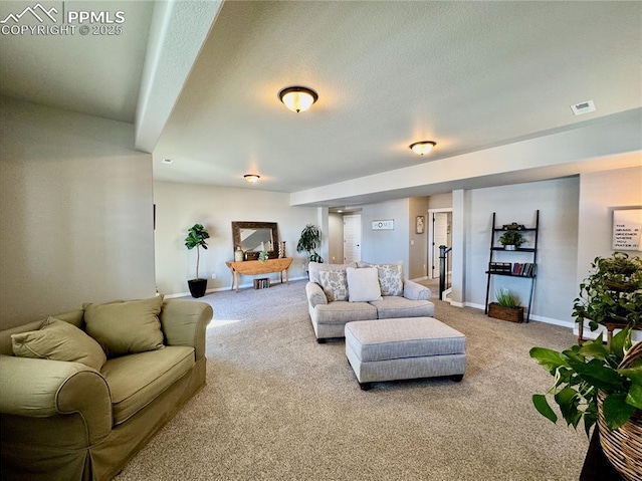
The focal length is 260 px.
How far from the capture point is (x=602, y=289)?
8.73ft

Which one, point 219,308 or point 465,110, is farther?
point 219,308

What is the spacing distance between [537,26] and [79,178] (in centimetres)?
353

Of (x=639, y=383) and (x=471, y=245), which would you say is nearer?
(x=639, y=383)

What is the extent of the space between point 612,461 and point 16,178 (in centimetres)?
355

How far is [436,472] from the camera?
1441mm

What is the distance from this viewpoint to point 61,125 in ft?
7.48

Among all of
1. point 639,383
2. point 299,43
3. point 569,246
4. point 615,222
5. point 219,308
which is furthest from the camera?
point 219,308

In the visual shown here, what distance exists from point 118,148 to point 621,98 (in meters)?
4.46

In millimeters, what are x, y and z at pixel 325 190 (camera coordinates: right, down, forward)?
(94, -1176, 6078)

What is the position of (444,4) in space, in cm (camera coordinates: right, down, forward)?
(60, -115, 127)

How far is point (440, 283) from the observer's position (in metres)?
5.13

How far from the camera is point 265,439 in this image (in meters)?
1.68

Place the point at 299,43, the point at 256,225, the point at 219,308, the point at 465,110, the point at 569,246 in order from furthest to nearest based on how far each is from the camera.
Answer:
the point at 256,225
the point at 219,308
the point at 569,246
the point at 465,110
the point at 299,43

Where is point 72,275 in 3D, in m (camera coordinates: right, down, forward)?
(-2.21, 0.31, 2.32)

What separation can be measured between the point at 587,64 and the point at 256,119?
2493 mm

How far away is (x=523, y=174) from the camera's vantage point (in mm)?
3372

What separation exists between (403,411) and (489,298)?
3367mm

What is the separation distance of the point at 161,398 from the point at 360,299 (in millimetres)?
2270

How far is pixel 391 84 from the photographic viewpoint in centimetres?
192

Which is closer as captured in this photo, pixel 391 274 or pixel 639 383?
pixel 639 383

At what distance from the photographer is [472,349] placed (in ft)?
9.52

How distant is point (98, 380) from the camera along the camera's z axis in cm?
132
